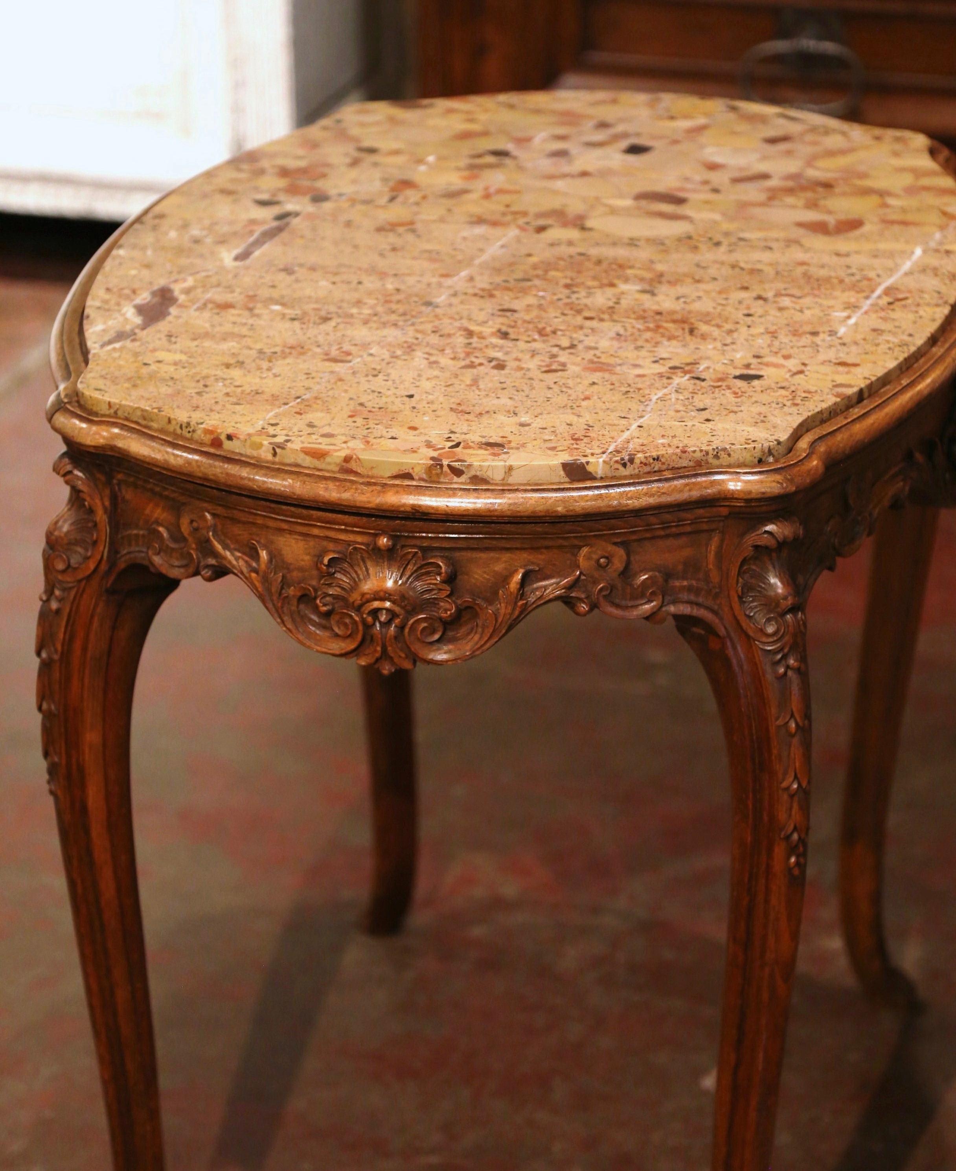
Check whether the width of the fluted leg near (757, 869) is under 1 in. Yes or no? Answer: no
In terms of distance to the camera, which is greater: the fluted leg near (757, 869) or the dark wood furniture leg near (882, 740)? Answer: The dark wood furniture leg sits farther back.
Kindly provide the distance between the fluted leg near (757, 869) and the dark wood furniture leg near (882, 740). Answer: Just about 55.0 cm.
